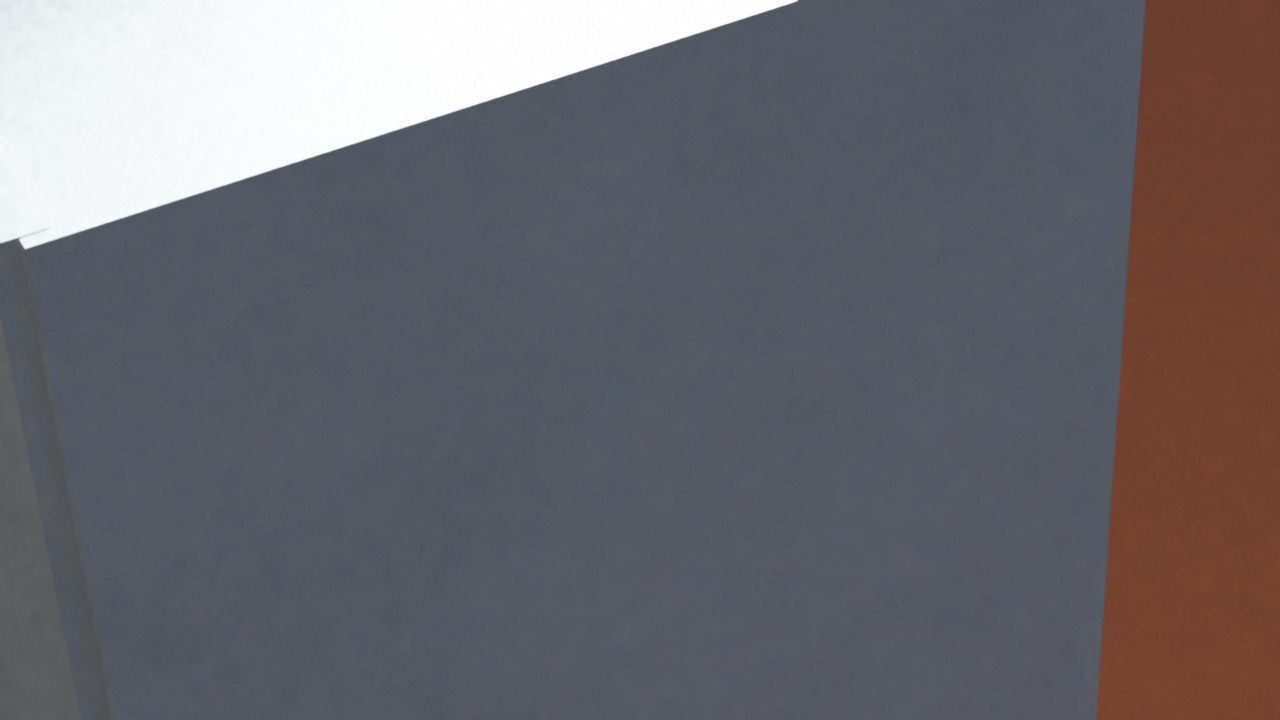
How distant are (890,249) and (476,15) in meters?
0.119

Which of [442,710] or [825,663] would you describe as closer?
[442,710]

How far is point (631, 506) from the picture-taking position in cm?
82.4

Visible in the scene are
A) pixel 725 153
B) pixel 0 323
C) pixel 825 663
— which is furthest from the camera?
pixel 825 663

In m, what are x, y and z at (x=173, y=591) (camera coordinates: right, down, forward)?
(-0.101, 0.050, 0.774)

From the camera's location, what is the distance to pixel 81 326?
719 mm

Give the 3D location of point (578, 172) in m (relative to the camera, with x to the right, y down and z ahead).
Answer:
(-0.013, -0.040, 0.756)

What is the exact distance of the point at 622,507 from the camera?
0.823 meters

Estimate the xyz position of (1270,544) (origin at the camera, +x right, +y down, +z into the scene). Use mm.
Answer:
(478, 140, 2705)

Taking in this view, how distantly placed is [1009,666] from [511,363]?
0.207 metres

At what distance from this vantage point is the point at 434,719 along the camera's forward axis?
0.837m

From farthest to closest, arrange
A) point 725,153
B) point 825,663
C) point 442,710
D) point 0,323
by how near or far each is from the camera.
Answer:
point 825,663
point 442,710
point 725,153
point 0,323

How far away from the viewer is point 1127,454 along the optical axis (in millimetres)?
2787

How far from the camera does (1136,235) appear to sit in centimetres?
299.1

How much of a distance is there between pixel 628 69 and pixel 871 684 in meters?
0.222

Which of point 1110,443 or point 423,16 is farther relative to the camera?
point 1110,443

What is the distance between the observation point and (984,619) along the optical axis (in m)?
0.910

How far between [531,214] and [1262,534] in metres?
2.025

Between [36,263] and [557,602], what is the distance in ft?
0.587

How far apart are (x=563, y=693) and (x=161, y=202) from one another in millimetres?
196

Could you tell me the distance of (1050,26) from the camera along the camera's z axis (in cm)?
79.5

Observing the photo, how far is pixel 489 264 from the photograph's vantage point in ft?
2.493
